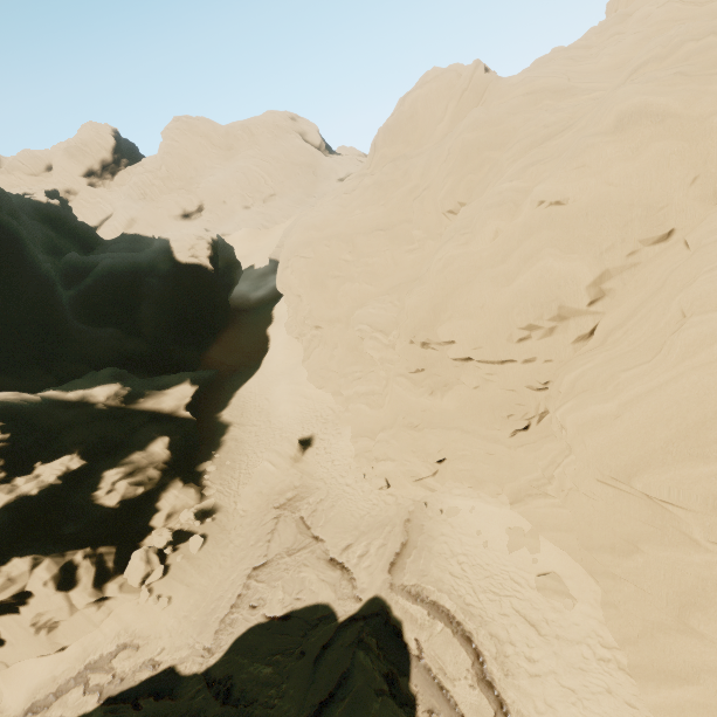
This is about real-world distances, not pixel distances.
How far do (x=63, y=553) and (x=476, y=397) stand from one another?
19.9m

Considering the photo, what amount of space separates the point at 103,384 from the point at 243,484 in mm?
14551

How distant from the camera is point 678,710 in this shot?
883 cm

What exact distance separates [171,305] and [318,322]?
2101 centimetres

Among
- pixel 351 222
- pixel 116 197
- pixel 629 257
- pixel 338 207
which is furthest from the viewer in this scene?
pixel 116 197

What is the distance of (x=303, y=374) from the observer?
98.5ft

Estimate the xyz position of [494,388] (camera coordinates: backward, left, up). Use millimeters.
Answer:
(-15159, -5514, -1241)

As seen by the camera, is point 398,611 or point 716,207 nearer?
point 716,207

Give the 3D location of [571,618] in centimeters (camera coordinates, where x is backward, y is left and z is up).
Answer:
(-1146, -658, -804)

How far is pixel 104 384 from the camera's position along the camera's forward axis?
2793 centimetres

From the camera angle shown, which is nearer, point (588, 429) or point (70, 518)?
point (588, 429)

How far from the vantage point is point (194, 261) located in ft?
134

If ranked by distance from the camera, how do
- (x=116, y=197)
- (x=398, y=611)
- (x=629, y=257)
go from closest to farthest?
(x=629, y=257) → (x=398, y=611) → (x=116, y=197)

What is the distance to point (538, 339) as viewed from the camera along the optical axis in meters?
12.5

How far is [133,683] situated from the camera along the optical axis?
1490 cm

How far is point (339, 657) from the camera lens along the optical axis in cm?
1294

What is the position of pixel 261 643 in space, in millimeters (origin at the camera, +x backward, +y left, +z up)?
(-14354, 3739, -10995)

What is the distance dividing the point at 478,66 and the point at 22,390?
3741 centimetres

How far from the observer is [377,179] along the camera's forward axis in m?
24.3

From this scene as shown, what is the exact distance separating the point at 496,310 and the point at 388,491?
10.3m

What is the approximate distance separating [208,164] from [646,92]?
85455mm

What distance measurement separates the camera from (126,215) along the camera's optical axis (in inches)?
2994

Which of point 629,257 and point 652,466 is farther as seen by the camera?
point 629,257
